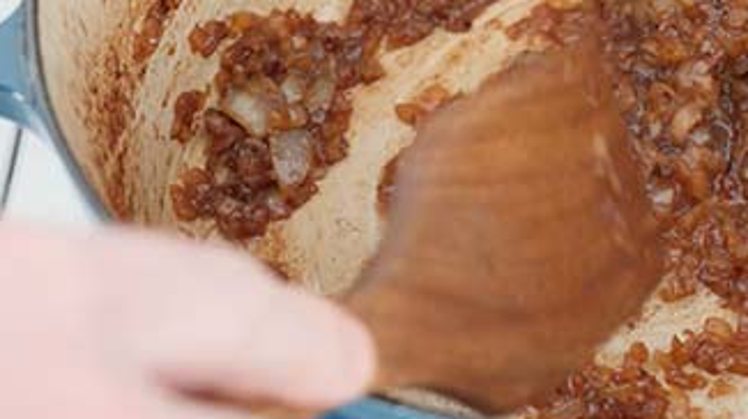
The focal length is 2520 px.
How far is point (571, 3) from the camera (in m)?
0.605
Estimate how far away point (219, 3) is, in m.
0.568
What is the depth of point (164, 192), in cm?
55.1
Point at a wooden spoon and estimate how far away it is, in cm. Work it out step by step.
Position in the image: (509, 238)
Edges: (436, 390), (597, 44)
Apparent size = √((597 − 436)² + (390 − 44)²) = 382 px
Real size ≈ 7.0 cm
Distance from the camera = focal length × real size / apparent size = 2520 × 7.0 / 382 = 46.2 cm
